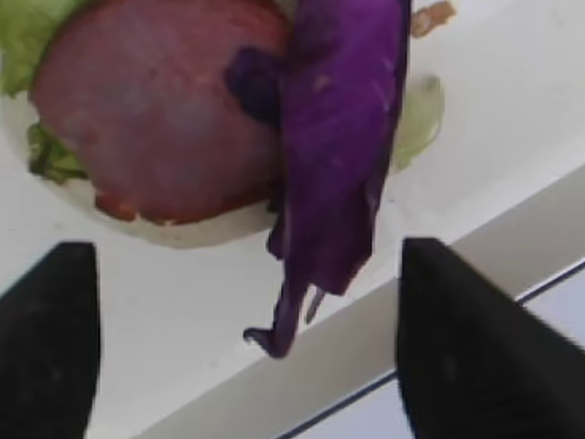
Does the TCP fall short of the meat patty at (x=158, y=89) after 2.9 centimetres along its heading?
Answer:
Yes.
Should the gripper go up or down in the onboard camera view so it's aimed squarely at the meat patty at (x=158, y=89)?
Answer:
Up.
left or right for the meat patty at (x=158, y=89)
Answer:
Left.
